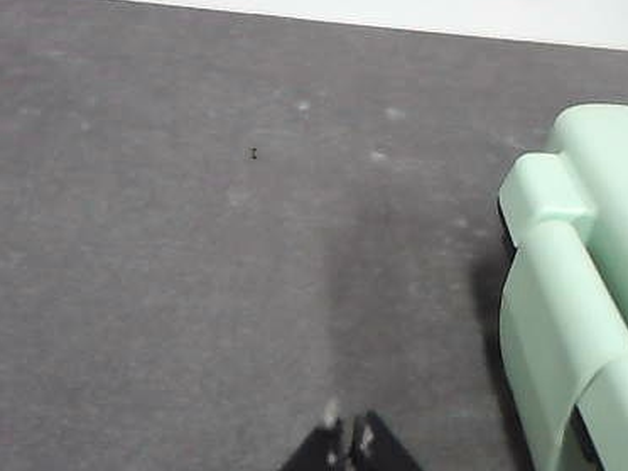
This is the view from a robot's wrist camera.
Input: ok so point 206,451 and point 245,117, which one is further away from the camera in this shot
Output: point 245,117
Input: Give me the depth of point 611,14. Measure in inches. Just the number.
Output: 27.4
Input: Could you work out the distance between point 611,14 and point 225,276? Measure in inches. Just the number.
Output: 20.3
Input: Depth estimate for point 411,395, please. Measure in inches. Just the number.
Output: 11.5
